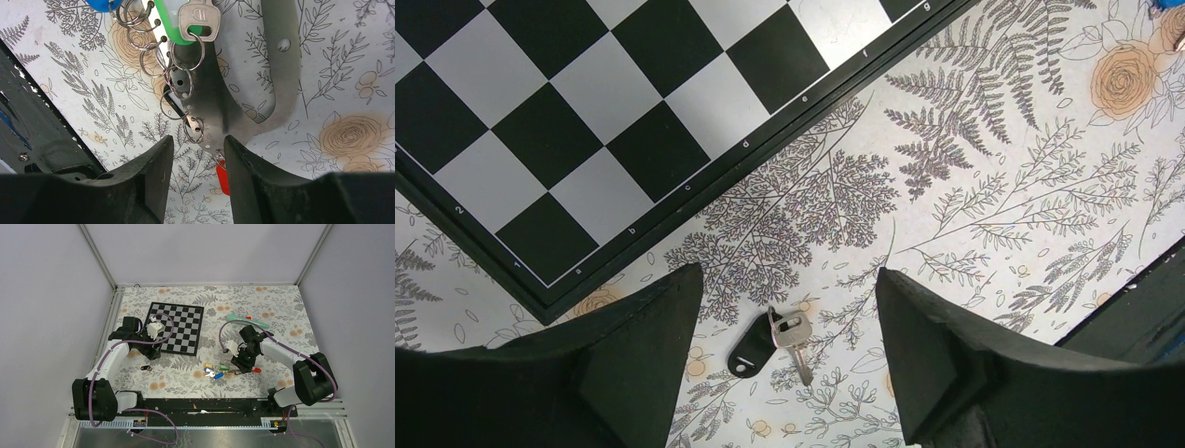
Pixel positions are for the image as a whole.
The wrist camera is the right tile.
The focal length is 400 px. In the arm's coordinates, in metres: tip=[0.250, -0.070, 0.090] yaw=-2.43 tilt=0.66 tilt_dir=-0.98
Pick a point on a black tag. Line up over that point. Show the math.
Black tag: pixel (754, 345)
Going straight down, the gripper lands at: (773, 229)
Offset right in the picture ≈ -0.012 m
Offset up in the picture ≈ -0.073 m
Picture right, in the arm's axes = (cos(yaw), sin(yaw)) = (cos(-2.43), sin(-2.43)) = (-0.757, -0.653)
Picture up, in the arm's axes = (-sin(yaw), cos(yaw)) = (0.653, -0.757)
Move = offset right · picture right + offset up · picture up = -0.012 · (-0.757, -0.653) + (-0.073) · (0.653, -0.757) = (-0.039, 0.063) m
Goal = tip + move = (0.250, -0.070) + (-0.039, 0.063) = (0.211, -0.007) m
Length of the move = √((-0.039)² + 0.063²) = 0.074 m
Lined up before the move (within 0.02 m)? 0.074 ≥ 0.02, so no
